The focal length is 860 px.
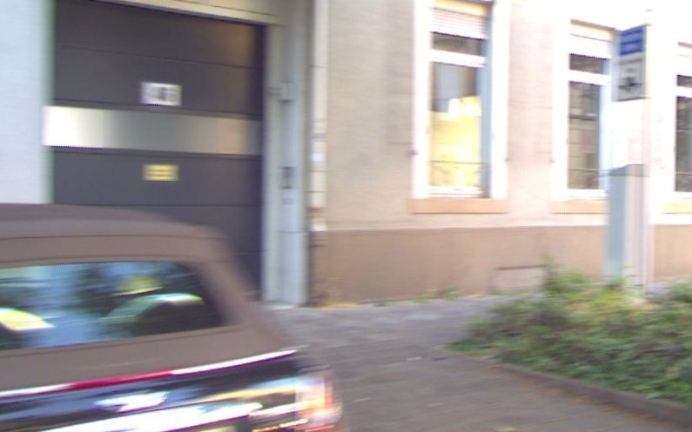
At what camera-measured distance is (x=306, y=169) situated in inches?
379

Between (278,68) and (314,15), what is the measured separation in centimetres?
78

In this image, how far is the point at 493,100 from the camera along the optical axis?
1106 cm

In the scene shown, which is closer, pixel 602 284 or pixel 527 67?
pixel 602 284

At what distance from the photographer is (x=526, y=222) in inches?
444

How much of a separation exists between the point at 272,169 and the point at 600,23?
18.0 feet

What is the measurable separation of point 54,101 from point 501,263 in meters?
5.53

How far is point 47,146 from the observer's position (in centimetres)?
884

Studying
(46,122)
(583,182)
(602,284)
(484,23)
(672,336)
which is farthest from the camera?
(583,182)

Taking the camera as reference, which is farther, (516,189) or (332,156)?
(516,189)

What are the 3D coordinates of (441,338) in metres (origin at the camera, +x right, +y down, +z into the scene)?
(0.88, 1.07, 7.79)

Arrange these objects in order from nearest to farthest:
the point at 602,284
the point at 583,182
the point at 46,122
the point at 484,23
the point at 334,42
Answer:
1. the point at 602,284
2. the point at 46,122
3. the point at 334,42
4. the point at 484,23
5. the point at 583,182

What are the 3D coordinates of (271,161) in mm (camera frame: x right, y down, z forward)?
(-810, -593, 9962)

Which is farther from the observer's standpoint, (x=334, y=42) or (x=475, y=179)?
(x=475, y=179)

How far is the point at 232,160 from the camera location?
9.84 meters

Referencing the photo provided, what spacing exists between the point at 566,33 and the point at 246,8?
177 inches

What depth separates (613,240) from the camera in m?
8.63

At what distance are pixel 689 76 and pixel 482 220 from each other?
640 cm

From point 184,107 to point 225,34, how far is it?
909mm

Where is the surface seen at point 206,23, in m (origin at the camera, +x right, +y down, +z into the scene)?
(-1.47, -2.00, 9.66)

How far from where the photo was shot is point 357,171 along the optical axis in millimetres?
9952

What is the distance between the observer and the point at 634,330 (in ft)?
21.4

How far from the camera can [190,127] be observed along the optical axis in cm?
956
